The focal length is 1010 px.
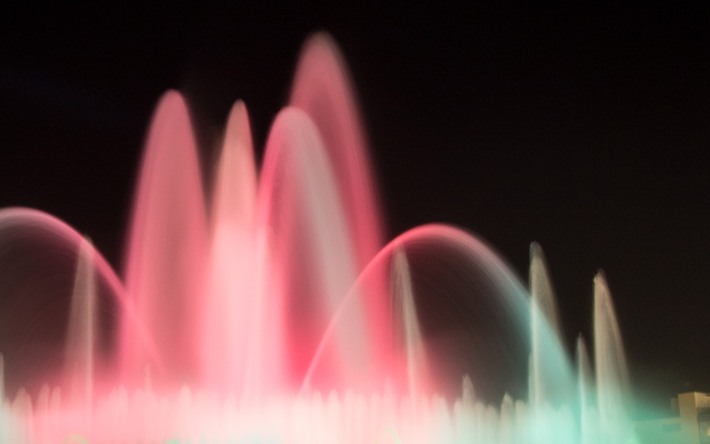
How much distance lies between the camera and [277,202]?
32497mm

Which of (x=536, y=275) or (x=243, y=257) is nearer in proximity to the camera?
(x=243, y=257)

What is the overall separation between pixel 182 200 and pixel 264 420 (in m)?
7.56

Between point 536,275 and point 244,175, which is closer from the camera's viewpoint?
point 244,175

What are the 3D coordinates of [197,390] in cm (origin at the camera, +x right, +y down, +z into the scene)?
(-474, 508, 2974)

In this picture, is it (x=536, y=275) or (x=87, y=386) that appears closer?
(x=87, y=386)

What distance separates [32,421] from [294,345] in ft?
33.5

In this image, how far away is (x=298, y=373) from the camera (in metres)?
31.5

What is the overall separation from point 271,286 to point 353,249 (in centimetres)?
319

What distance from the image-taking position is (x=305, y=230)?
107 ft

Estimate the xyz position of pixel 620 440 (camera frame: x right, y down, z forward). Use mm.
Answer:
(12905, 10756, 50502)

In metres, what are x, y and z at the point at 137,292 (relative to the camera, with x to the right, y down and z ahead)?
(-6.89, 2.23, 31.32)

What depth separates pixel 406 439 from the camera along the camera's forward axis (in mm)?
34603

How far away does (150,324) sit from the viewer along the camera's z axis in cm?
3101

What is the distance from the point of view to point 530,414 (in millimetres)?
43804

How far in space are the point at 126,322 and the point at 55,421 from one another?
5.23 meters

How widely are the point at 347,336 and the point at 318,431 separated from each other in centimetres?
335

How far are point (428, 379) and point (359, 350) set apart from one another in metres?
9.06

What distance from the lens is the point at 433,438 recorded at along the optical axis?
3615 centimetres

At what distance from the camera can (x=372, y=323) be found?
33.4 m

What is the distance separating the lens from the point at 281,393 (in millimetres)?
30418
